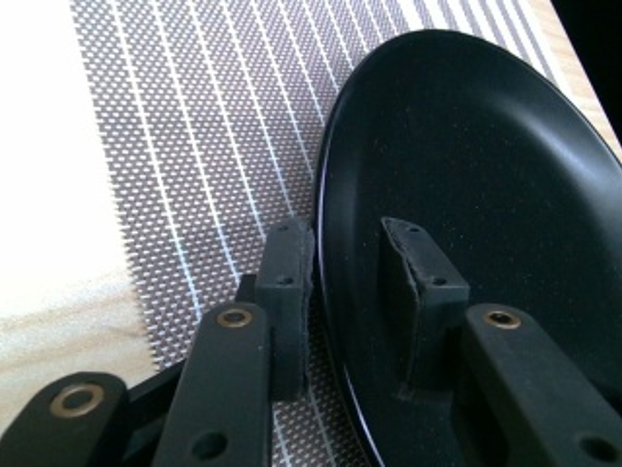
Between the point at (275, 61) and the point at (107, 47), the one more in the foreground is the point at (107, 47).
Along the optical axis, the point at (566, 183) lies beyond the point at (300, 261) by 5.1 inches.
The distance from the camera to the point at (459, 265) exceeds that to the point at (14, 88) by 2.6 inches.
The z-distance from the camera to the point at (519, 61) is 8.0 inches.
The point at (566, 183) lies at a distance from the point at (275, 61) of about 6.4 inches.
